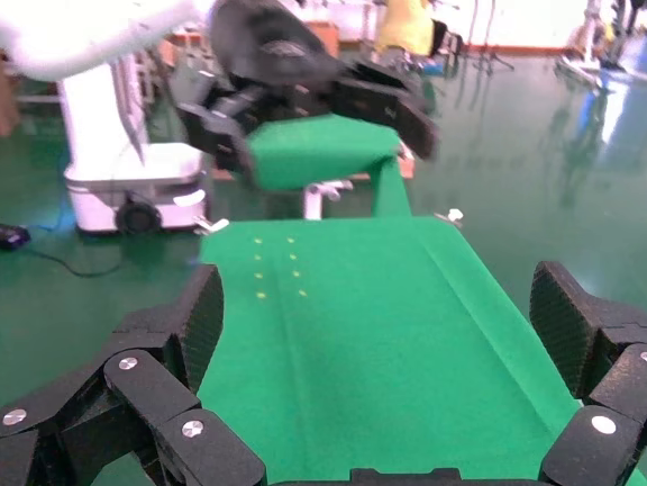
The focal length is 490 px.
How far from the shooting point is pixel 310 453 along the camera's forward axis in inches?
21.10

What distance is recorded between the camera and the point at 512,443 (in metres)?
0.55

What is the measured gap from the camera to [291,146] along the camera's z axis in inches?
46.42

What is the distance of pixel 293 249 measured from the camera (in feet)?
2.79

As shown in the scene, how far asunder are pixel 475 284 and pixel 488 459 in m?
0.31

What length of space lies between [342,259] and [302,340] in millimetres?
197

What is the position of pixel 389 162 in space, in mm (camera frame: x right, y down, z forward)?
(170, -206, 1254)

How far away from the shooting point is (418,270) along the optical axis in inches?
31.87

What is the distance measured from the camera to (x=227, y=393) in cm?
60.1

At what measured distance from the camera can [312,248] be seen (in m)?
0.85

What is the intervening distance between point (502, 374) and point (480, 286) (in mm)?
179

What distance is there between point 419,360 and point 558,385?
7.12 inches

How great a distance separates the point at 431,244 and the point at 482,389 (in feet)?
1.04

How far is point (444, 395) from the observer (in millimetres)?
603

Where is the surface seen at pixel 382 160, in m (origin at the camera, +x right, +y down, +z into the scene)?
(0.152, -0.210, 1.245)

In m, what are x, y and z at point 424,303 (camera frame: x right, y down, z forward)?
(0.155, 0.092, 0.743)

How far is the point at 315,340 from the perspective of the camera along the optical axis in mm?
674

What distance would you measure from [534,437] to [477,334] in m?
0.17
